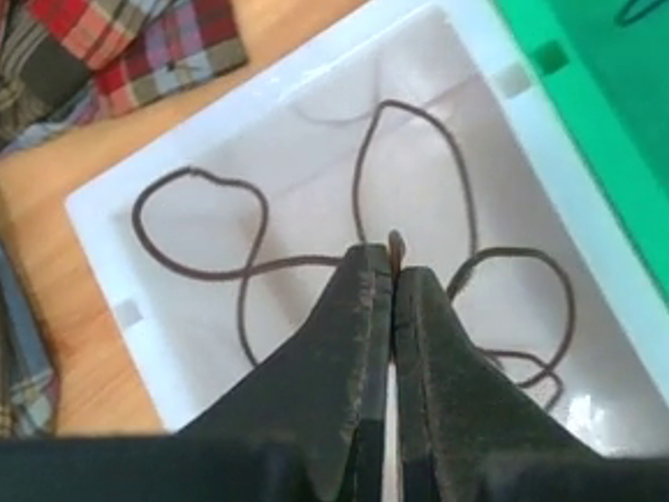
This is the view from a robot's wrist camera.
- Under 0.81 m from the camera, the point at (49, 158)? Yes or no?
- Yes
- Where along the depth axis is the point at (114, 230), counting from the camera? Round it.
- Roughly 0.26 m
